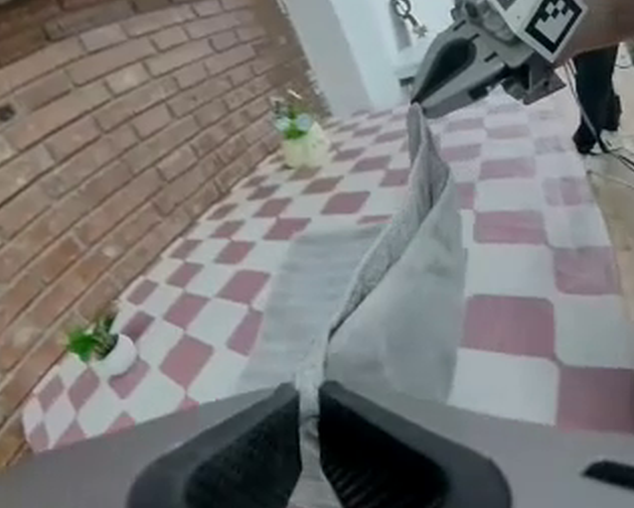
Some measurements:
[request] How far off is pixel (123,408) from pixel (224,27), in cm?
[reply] 103.2 cm
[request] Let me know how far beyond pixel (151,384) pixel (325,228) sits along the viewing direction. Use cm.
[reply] 12.7 cm
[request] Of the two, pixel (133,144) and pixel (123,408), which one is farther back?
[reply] pixel (133,144)
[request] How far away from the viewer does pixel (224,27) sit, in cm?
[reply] 79.1 cm
